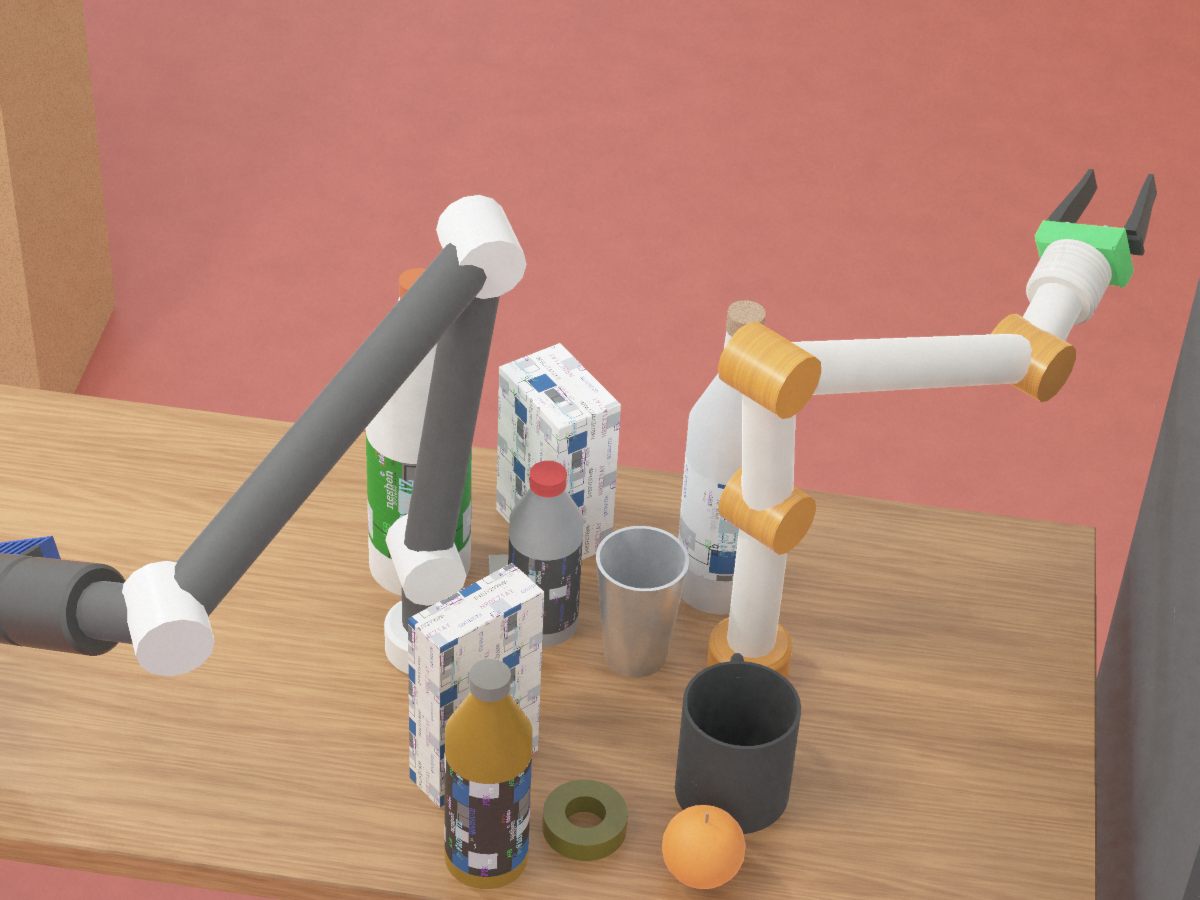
Need depth of the bottle near <550, 547> from the camera. Measure in m.
Answer:
2.03 m.
Is the point at <42, 541> in excess of 3 m from the lens? Reply YES or NO.
Answer:
NO.
How far from the camera would you say the point at <742, 21> is? Measure in m.
Answer:
4.37 m.
For the log: distance between the bottle near <550, 547> and the point at <42, 541>? Measure in m.
Answer:
0.41 m.
Estimate, in the real 3D scene, the distance from the point at <903, 792> to the box near <450, 656>. Measure in m.
Answer:
0.40 m.
the depth at the point at <903, 792>? Measure in m.
Answer:
2.01 m.
Find the depth of the box near <450, 656>. Measure in m.
Answer:
1.87 m.
Give me the range from the camera to the point at <558, 605>. Measure in m.
Answer:
2.08 m.
